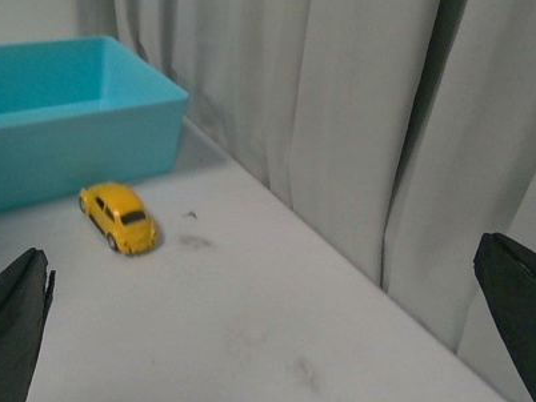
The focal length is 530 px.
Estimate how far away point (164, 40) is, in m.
0.76
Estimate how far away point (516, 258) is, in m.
0.09
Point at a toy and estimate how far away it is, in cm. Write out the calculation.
Position in the image: (119, 216)
Opposite edges: (95, 186), (150, 250)
Size in the image = √((150 - 95)² + (250 - 186)²) = 84 px
Real size ≈ 8.5 cm
Depth = focal length × real size / size in the image = 530 × 8.5 / 84 = 53.6 cm
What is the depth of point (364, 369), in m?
0.42
